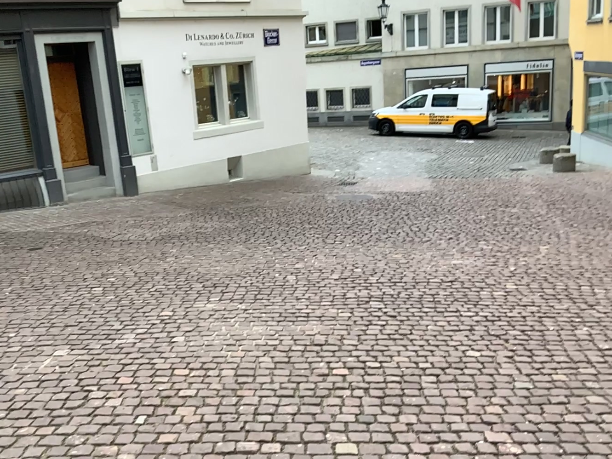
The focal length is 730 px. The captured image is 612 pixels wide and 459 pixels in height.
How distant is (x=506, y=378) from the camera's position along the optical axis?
4.07m

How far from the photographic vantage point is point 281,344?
15.8 feet

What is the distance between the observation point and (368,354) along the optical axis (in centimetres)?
453

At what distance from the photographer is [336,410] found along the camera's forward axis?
12.0 feet

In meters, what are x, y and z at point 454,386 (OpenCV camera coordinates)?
(0.81, 0.86, 3.98)

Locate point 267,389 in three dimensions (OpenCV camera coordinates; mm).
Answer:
(-208, 877, 3973)

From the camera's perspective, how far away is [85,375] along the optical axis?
424 cm

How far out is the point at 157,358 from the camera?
4562 millimetres

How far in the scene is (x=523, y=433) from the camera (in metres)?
3.36

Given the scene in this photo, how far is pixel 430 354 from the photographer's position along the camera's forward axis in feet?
14.8

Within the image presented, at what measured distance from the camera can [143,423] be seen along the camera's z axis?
3520mm
